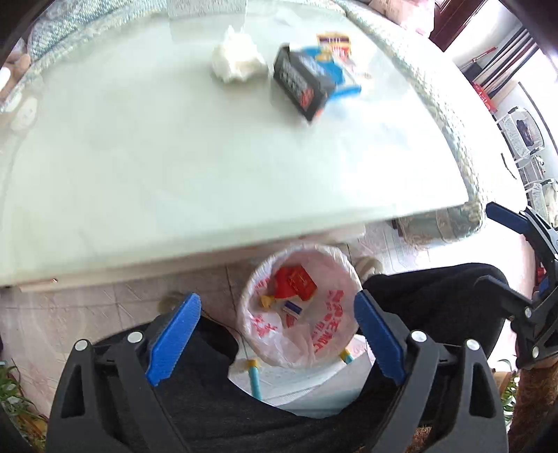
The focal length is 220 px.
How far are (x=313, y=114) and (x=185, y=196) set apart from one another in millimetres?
157

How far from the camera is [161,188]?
181 millimetres

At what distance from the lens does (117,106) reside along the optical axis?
7.43 inches

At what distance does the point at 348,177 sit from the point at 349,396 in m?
0.433

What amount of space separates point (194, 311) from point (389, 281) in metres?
0.521

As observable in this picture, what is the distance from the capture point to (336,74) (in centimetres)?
21.0

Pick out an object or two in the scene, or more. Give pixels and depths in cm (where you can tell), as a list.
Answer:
- glass table (174,156)
- black box (298,85): 19.8 cm
- blue box (331,66): 21.2 cm
- red box (298,282): 56.7 cm
- crumpled white tissue (237,58): 19.2 cm
- lined trash bin (299,307): 58.0 cm

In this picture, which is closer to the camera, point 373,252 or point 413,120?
point 413,120

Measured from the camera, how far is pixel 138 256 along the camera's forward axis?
16.6cm

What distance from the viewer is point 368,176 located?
0.220 meters

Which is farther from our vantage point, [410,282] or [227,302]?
[227,302]

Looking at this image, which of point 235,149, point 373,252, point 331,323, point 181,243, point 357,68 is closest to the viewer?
point 181,243

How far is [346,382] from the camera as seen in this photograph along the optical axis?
356 millimetres

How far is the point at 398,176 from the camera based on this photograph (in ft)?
0.751

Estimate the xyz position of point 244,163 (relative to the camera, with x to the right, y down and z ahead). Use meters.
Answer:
(-0.031, -0.069, 0.198)

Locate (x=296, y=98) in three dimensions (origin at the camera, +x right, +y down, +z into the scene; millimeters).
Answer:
(24, -158, 212)

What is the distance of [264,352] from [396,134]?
0.428m

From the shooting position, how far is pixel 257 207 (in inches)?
7.57
